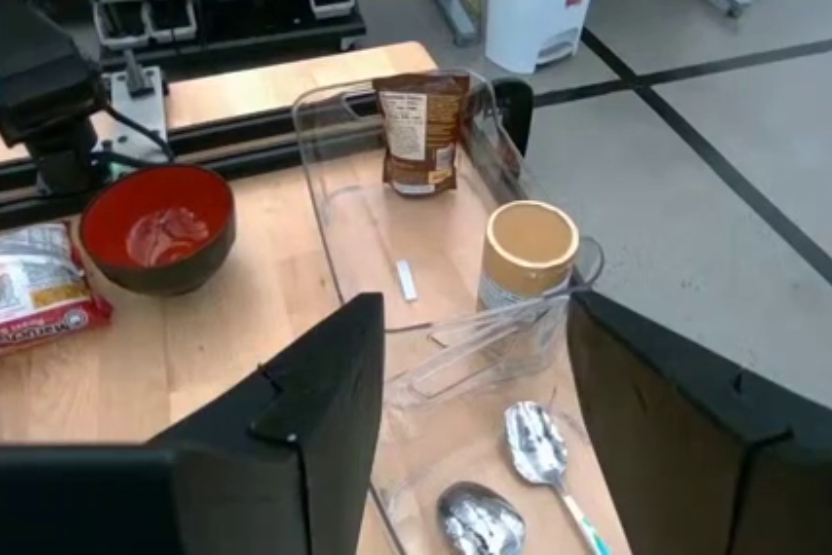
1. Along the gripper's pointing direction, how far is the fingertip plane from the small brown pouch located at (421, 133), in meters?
Approx. 0.425 meters
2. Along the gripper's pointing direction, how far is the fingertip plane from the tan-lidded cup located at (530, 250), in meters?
Approx. 0.268 meters
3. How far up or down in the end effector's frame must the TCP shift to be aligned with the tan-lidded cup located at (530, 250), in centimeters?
Down 10.8 centimeters
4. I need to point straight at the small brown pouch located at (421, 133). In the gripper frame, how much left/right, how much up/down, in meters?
Left 0.005 meters, down 0.072 meters
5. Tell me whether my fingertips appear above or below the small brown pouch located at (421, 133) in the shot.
Below
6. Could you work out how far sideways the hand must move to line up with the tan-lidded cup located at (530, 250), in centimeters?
Right 6.2 centimeters
